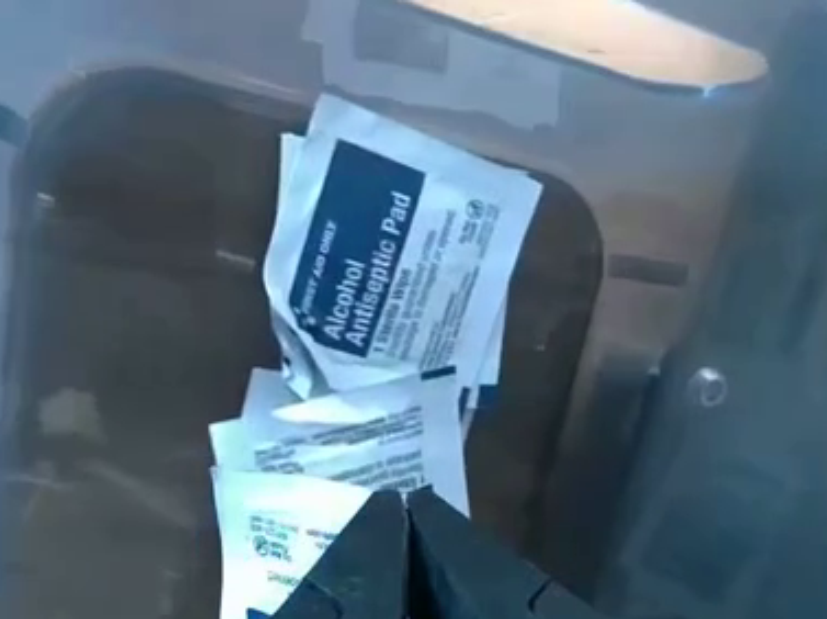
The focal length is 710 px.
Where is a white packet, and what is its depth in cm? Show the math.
Position in the image: (402, 222)
Endpoints: (343, 389), (429, 138)
Size in the image = √((429 - 343)² + (389 - 138)²) = 265 px
Actual size ≈ 5.3 cm
Depth = focal length · actual size / size in the image = 710 · 5.3 / 265 = 14.2 cm
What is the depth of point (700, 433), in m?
0.173
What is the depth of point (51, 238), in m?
0.129
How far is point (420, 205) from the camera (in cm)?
14.3
